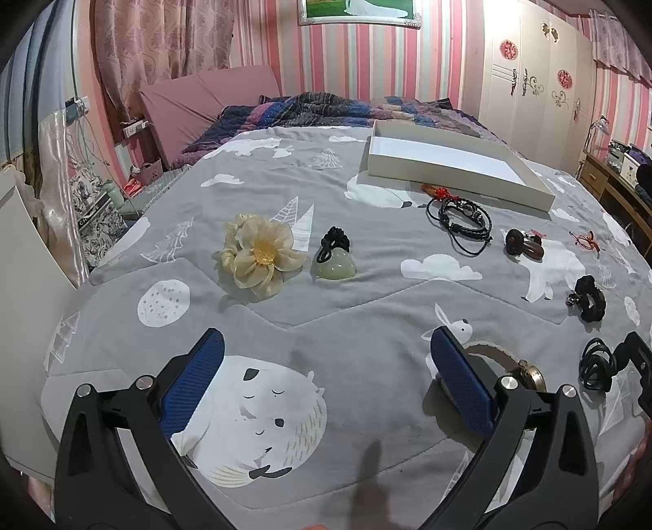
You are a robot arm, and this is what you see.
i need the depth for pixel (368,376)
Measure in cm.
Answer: 15.0
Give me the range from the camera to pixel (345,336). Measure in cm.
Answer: 17.4
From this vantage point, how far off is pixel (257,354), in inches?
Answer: 6.4
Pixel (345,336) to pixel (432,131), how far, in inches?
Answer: 19.7
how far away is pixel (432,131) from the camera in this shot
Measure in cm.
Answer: 47.0
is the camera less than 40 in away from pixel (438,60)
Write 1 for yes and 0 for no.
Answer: 0
